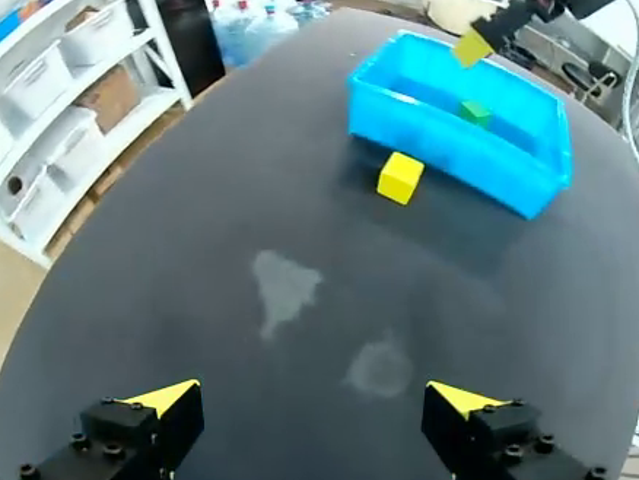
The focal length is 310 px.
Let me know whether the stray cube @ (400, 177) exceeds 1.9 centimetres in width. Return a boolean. true
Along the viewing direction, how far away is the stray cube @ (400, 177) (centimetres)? About 24.7 centimetres.
